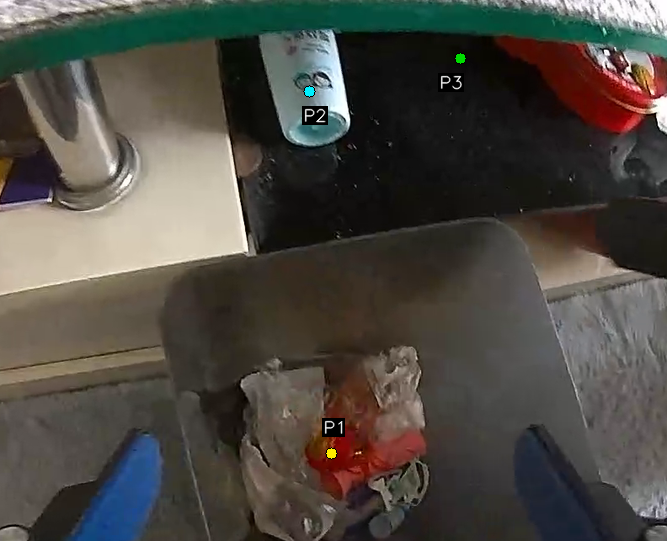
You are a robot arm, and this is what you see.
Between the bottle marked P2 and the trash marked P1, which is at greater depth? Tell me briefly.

The trash, it's more distant.

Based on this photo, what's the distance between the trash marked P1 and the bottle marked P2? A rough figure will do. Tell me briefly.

276mm or so.

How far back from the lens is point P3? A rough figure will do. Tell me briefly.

Roughly 353mm.

